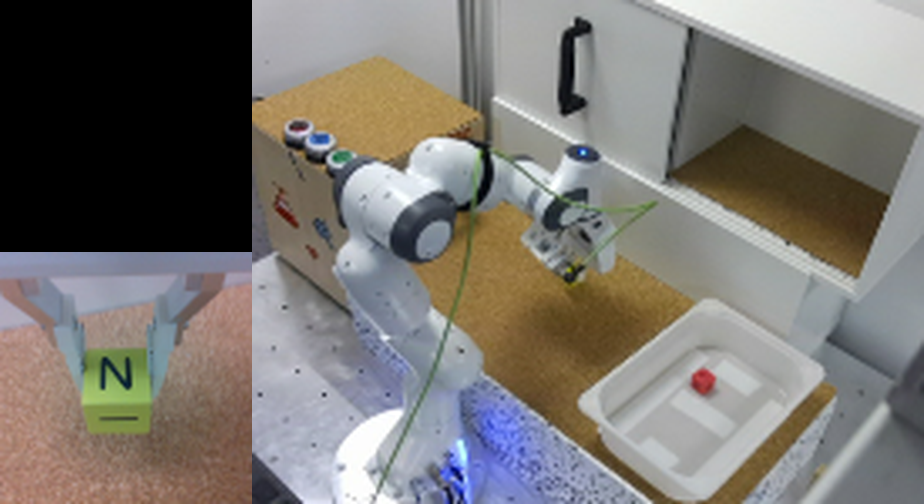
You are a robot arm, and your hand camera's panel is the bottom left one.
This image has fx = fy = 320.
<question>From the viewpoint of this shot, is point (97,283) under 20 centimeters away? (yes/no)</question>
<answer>No</answer>
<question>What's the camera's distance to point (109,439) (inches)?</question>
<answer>10.6 inches</answer>
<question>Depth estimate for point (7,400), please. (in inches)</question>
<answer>11.5 inches</answer>
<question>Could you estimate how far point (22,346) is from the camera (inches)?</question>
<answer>12.9 inches</answer>
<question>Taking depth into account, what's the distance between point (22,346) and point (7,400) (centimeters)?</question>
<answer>6.4 centimeters</answer>
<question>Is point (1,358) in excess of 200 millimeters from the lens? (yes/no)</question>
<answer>Yes</answer>
